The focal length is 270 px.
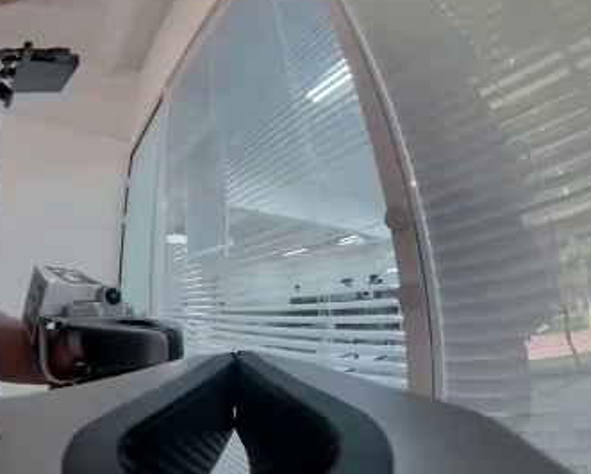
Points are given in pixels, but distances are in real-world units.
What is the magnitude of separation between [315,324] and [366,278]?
5.15 inches

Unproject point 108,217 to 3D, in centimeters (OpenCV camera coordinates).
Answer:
(-135.1, -13.1, 165.3)

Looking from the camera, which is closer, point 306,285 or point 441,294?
point 441,294

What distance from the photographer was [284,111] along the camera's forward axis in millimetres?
574

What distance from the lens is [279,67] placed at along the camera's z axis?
1.959 feet

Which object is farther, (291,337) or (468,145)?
(291,337)

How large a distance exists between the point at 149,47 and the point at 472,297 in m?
2.90

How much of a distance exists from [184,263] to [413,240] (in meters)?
0.75

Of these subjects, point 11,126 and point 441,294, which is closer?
point 441,294

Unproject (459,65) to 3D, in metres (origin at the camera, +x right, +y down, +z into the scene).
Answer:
(0.224, -0.215, 0.300)

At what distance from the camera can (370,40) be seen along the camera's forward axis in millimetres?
393

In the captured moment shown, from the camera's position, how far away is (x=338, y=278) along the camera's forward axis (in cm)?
43.7

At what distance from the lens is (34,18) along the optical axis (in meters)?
1.16

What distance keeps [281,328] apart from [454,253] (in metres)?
0.34

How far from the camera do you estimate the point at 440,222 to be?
1.027 feet

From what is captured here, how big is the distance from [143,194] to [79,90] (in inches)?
57.11

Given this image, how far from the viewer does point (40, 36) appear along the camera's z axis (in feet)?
4.33

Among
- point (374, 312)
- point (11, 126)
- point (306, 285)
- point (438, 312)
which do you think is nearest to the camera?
point (438, 312)

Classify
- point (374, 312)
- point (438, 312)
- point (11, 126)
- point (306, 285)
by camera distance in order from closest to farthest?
point (438, 312) < point (374, 312) < point (306, 285) < point (11, 126)

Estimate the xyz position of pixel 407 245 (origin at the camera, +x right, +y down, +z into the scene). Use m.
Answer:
(0.137, 0.012, 0.328)

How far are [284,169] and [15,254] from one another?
75.08 inches

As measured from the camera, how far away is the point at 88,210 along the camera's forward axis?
61.71 inches

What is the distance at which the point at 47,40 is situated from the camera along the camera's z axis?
1.39 metres
